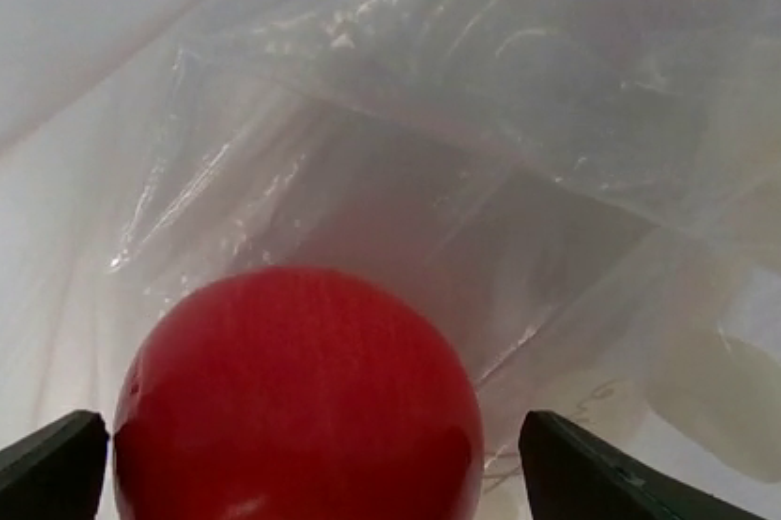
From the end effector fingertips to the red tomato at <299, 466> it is 0.03 metres.
